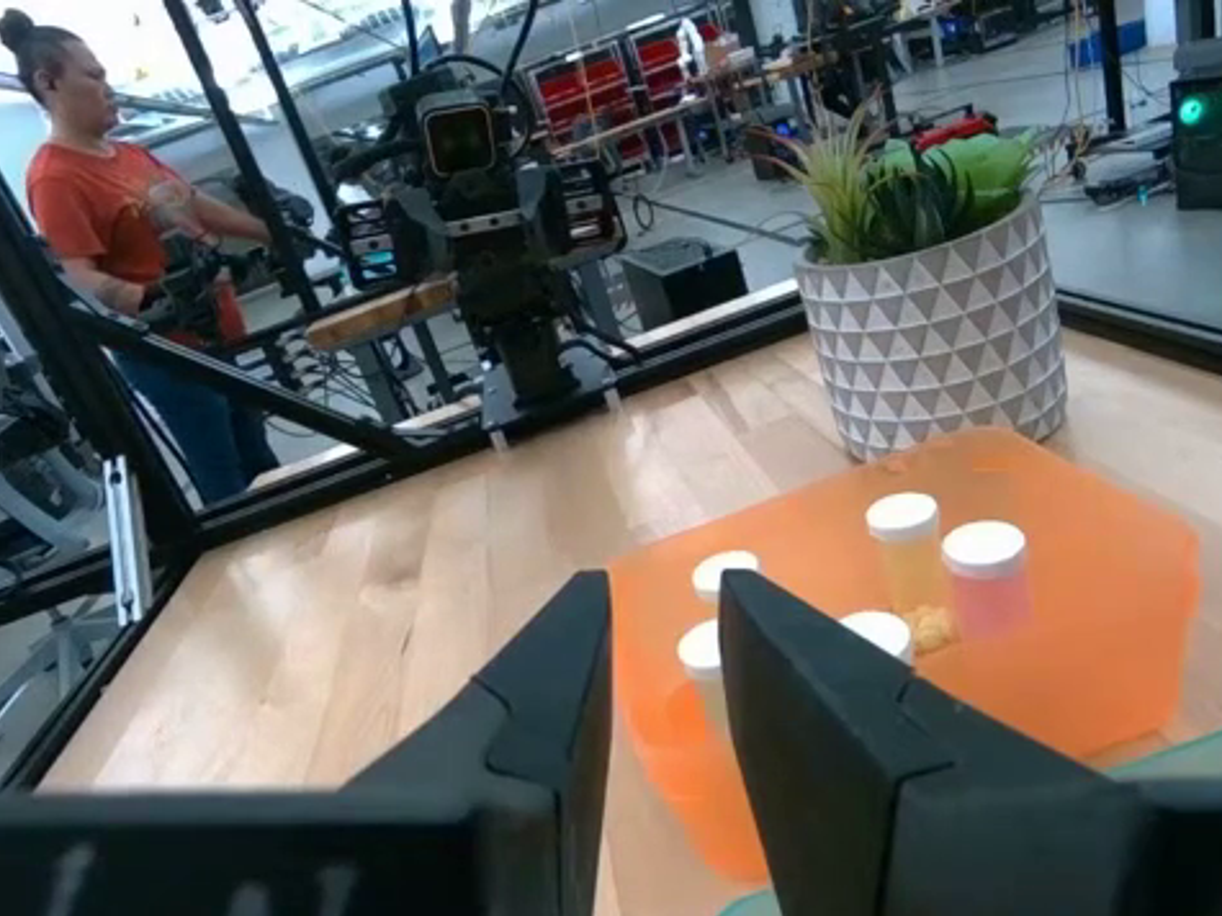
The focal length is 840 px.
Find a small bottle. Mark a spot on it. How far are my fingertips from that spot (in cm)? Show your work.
Where the fingertips would meet: pixel (682, 605), depth ≈ 10.9 cm
Small bottle: pixel (981, 549), depth ≈ 28.8 cm
Forward = object depth - fingertip depth = 28.8 - 10.9 = 17.9 cm
Right of the fingertips ≈ 12.0 cm
Down from the fingertips ≈ 1.1 cm
Total distance = √(forward² + right² + down²) = √(17.9² + 12.0² + 1.1²) = 21.6 cm
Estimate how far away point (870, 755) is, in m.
0.064
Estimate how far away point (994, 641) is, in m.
0.249
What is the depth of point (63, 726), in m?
0.541
